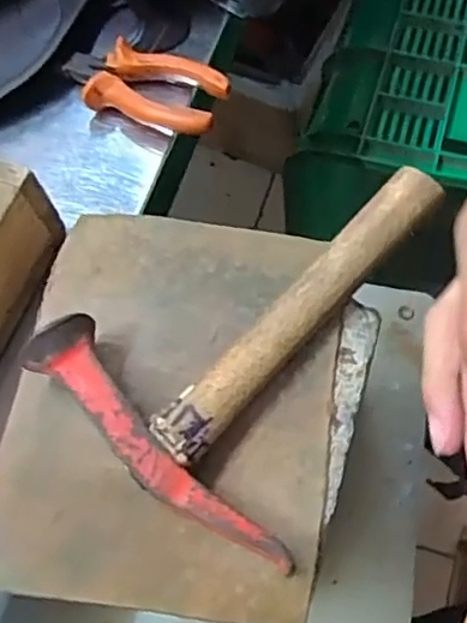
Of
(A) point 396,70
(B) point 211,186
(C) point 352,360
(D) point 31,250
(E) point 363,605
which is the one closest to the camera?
(C) point 352,360

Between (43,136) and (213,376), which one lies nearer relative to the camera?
(213,376)

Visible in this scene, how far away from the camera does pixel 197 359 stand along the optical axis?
0.350m

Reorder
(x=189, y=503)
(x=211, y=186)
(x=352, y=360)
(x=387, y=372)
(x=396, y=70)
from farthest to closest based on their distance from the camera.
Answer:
(x=211, y=186) > (x=396, y=70) > (x=387, y=372) > (x=352, y=360) > (x=189, y=503)

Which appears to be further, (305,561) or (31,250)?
(31,250)

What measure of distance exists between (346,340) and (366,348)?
0.036 ft

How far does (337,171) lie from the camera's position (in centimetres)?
69.0

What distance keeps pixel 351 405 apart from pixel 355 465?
0.144 meters

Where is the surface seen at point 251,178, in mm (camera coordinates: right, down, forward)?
(36, -262, 1375)

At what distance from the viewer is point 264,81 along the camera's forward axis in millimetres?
1136

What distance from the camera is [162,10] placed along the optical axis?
492mm

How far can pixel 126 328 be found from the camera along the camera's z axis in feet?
1.175

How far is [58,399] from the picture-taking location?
0.336 metres

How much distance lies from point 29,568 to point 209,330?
13.1cm

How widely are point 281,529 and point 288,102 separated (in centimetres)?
92.9

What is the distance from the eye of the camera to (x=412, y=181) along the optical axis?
358 mm

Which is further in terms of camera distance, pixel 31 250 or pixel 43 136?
pixel 43 136

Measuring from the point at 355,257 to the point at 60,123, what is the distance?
226mm

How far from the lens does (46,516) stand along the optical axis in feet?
1.082

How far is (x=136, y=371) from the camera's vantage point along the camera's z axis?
0.351m

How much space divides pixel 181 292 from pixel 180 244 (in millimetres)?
30

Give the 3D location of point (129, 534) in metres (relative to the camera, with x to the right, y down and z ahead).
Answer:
(-0.045, 0.098, 0.323)

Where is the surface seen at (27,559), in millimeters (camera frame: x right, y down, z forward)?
(-89, 108, 326)
